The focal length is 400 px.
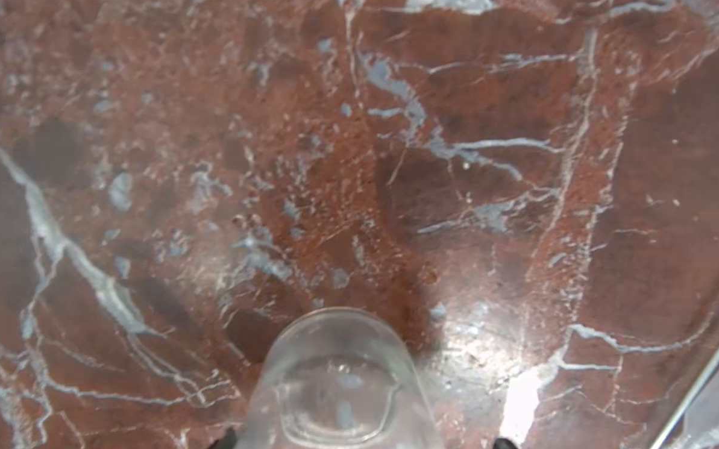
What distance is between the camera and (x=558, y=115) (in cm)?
10.6

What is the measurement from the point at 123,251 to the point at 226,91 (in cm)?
4.8

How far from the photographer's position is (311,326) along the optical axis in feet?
0.367

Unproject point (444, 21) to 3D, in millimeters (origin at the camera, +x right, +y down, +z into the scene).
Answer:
(21, -46, 100)

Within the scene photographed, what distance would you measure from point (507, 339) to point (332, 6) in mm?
98

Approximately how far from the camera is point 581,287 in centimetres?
11.7

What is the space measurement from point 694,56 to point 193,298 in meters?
0.145

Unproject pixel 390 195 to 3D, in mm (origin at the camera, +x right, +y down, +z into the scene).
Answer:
(8, -7, 108)

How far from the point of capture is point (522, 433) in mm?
128

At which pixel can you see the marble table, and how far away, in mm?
(223, 122), 102 mm

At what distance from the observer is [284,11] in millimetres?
97

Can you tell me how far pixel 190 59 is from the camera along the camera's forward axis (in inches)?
3.87

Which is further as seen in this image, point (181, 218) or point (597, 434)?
point (597, 434)

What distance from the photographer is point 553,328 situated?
0.120m

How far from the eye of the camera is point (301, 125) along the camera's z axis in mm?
103

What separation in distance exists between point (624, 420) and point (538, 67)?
0.107 m

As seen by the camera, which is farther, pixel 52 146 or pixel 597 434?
pixel 597 434
